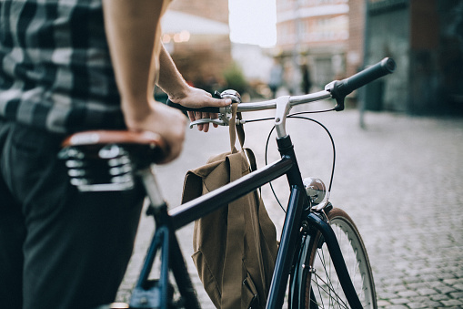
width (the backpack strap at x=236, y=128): 1 inch
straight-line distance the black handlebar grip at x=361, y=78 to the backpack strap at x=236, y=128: 10 inches
